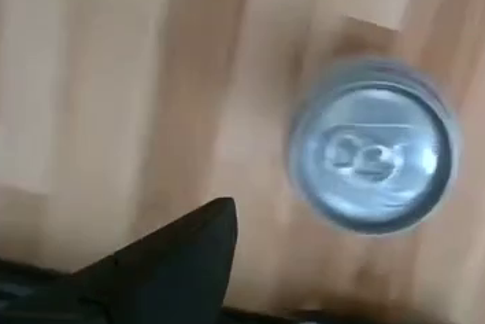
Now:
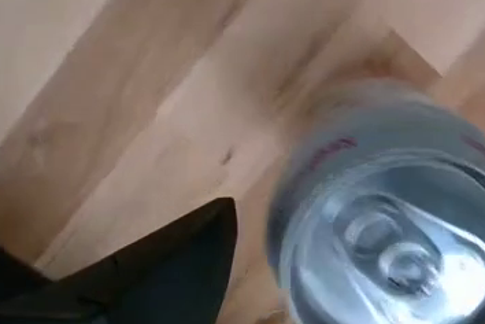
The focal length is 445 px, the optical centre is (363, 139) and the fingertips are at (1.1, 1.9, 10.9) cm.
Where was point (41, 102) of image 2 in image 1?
[143, 180]
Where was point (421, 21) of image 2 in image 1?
out of view
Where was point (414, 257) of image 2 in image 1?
[375, 150]
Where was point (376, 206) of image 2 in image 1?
[337, 132]
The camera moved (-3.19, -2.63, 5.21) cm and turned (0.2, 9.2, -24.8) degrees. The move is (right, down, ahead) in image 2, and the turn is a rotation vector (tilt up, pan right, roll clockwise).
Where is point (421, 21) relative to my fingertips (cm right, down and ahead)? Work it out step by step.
Same point in image 1: out of view, so can't triangulate
Depth by eye: about 20.1 cm
Right of the camera = (x - centre x) * depth / focal length = (421 - 363) * 20.1 / 445 = 2.6 cm
Down from the camera = (y - centre y) * depth / focal length = (21 - 139) * 20.1 / 445 = -5.3 cm
Offset = (right, down, depth) - fingertips = (2.6, -5.3, 20.1) - (1.1, 1.9, 10.9) = (1.5, -7.2, 9.2) cm
If I closed now, would that point be between the fingertips? no
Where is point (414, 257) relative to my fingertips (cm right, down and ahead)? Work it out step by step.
Same point in image 1: (375, 150)
Lens distortion: small
With the camera's turn undone = (375, 150) rotated by (-0.2, -9.2, 24.8) degrees = (299, 140)
Shift in y = 140 - 257 = -117 px
Pixels from centre = 140 - 139 = 1 px
Depth = (focal length * move down - pixels from centre * move ahead) / shift = (445 * (-2.63) - 1 * 5.21) / (-117) = (-1170.35 - 5.21) / (-117) = -1175.56 / (-117) = 10.0 cm
Right of the camera = (x - centre x) * depth / focal length = (414 - 363) * 10.0 / 445 = 1.1 cm
Down from the camera = (y - centre y) * depth / focal length = (257 - 139) * 10.0 / 445 = 2.7 cm
Offset = (right, down, depth) - fingertips = (1.1, 2.7, 10.0) - (1.1, 1.9, 10.9) = (0.0, 0.8, -0.9) cm
If I closed now, would that point be between the fingertips? yes
